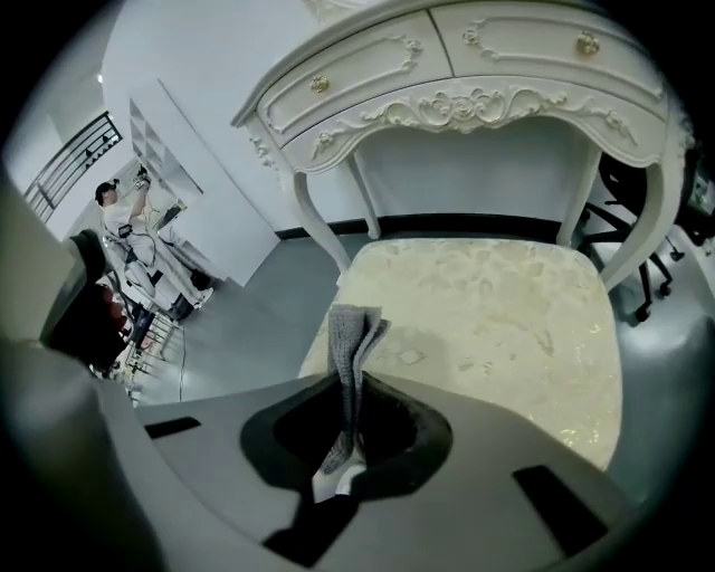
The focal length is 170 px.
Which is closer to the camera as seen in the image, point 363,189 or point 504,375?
point 504,375

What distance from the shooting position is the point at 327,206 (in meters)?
0.98

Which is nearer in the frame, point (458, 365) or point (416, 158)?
point (458, 365)

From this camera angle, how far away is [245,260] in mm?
1269

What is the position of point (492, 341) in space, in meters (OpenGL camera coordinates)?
(0.112, -0.044, -0.114)

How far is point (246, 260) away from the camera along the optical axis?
4.185 feet

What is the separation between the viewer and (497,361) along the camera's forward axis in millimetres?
104

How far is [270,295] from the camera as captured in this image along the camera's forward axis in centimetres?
108.8

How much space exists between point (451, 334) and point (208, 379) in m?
1.51

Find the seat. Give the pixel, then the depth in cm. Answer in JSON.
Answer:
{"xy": [503, 325], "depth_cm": 11.6}

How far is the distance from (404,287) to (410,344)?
0.207 ft

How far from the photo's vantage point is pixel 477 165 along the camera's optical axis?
478 mm

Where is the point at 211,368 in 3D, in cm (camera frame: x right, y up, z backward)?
(-105.8, -58.1, -94.3)

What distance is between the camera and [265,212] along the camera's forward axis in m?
1.26

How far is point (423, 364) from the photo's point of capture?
0.13 m

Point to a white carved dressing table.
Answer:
(469,79)

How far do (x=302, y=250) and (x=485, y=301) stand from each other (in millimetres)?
1258

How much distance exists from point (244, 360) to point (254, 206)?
1211mm

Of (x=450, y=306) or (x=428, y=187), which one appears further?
(x=428, y=187)

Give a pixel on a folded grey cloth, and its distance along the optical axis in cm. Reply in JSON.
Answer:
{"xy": [352, 348], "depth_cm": 8.7}
